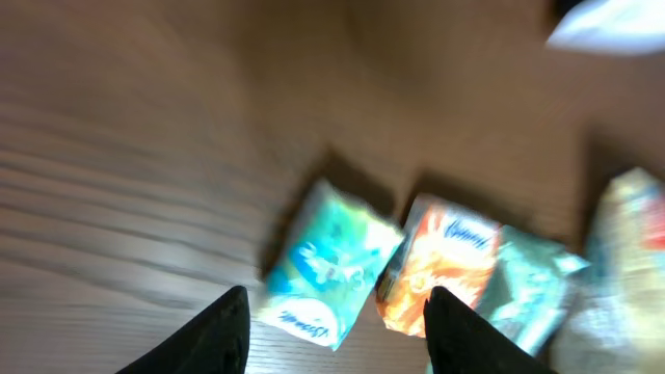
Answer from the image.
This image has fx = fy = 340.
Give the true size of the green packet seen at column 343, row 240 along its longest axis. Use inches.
Approx. 3.0in.
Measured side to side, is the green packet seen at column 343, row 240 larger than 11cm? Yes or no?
No.
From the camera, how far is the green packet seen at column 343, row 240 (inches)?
Approx. 6.6in.
